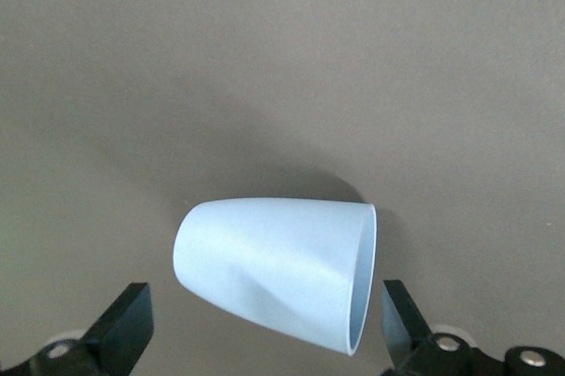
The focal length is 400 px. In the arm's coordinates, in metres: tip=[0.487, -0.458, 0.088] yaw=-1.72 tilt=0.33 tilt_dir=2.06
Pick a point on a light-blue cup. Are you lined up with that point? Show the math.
Light-blue cup: at (286, 264)
Where the gripper would land: (278, 286)
Gap right in the picture ≈ 0.003 m
Gap up in the picture ≈ 0.009 m
Picture right, in the arm's axes = (cos(yaw), sin(yaw)) = (cos(-1.72), sin(-1.72)) = (-0.149, -0.989)
Picture up, in the arm's axes = (-sin(yaw), cos(yaw)) = (0.989, -0.149)
Move = gap right * picture right + gap up * picture up = 0.003 * (-0.149, -0.989) + 0.009 * (0.989, -0.149) = (0.008, -0.004) m
Target = tip + move = (0.487, -0.458) + (0.008, -0.004) = (0.495, -0.462) m
Length of the move = sqrt(0.008^2 + (-0.004)^2) = 0.009 m
Lined up (within 0.02 m)? 0.009 < 0.02, so yes
